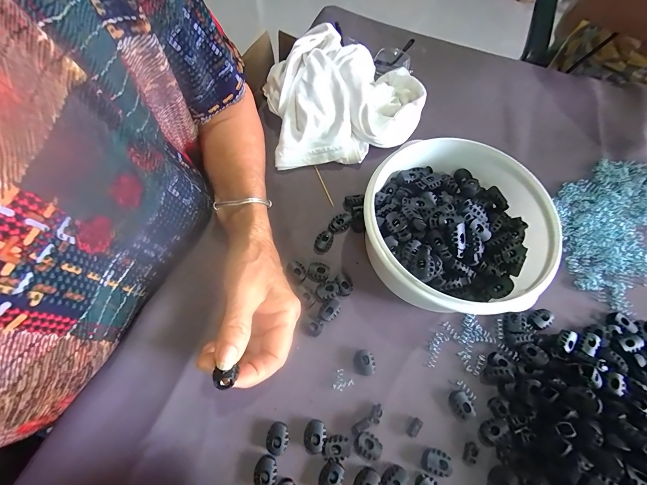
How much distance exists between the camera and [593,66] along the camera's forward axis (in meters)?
0.443

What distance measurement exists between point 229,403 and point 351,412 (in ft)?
0.351

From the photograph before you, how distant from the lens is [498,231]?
26.5cm

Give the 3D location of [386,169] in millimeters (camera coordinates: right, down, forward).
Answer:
(61, -71, 281)

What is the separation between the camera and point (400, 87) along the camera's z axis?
0.375 meters

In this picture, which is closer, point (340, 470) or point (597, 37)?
point (340, 470)

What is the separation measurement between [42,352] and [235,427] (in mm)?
152

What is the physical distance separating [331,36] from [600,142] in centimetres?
36.6

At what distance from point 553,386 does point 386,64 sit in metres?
0.437

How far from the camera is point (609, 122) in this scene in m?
0.397

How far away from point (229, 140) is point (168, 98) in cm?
6.3

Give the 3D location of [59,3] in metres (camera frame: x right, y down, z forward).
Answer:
(-0.141, -0.128, 0.155)

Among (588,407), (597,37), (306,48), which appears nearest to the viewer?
(588,407)

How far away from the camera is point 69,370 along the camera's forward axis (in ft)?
0.707

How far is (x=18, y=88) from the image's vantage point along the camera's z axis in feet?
0.472

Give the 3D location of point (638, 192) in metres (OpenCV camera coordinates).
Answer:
(0.368, -0.058, 0.338)

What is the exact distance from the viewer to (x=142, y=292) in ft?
0.848

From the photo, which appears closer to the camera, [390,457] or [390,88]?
[390,457]

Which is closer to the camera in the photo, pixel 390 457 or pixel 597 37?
pixel 390 457

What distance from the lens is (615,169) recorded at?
349mm

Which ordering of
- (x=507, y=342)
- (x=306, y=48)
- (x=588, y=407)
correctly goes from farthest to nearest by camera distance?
(x=306, y=48), (x=507, y=342), (x=588, y=407)

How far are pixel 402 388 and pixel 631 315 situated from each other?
0.799 ft

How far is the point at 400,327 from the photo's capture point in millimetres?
275
